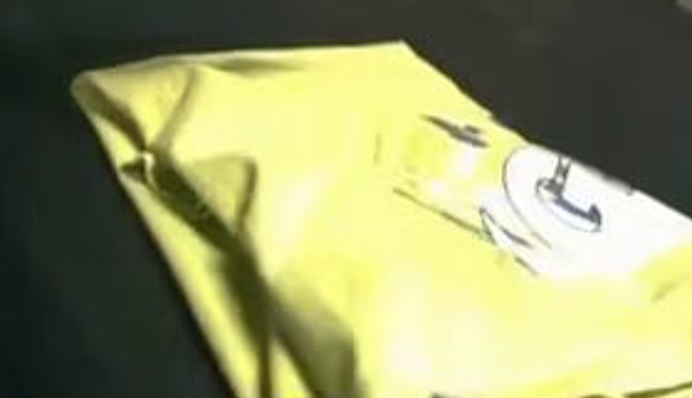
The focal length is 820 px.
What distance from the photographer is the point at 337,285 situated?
258 millimetres

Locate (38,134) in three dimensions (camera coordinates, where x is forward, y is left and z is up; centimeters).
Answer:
(38.6, 14.5, 3.0)

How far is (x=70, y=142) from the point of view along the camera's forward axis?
15.18 inches

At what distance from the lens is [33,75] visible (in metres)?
0.439

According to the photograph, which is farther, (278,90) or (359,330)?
(278,90)

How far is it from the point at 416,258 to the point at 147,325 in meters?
0.098

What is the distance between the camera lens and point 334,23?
56.9cm

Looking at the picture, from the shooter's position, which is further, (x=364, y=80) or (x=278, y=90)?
(x=364, y=80)

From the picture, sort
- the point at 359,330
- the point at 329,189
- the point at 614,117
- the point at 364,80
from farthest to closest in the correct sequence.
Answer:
1. the point at 614,117
2. the point at 364,80
3. the point at 329,189
4. the point at 359,330

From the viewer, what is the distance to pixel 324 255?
270 mm

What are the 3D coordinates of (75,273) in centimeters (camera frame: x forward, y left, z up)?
(30.1, 10.0, -2.8)

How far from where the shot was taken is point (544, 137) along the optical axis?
1.509 feet

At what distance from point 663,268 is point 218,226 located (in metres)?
0.168

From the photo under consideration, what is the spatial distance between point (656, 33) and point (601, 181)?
13.85 inches

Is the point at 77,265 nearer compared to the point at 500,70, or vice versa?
the point at 77,265

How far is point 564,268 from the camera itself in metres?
0.296

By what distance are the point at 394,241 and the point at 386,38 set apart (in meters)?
0.303

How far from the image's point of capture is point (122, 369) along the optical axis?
0.867ft

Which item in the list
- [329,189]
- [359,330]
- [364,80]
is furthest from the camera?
[364,80]

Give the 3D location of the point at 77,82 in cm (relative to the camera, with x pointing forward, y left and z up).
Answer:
(40.0, 13.1, 5.7)

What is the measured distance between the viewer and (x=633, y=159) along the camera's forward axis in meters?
0.452

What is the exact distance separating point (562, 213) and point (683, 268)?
0.049 metres

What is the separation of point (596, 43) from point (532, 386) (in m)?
0.414
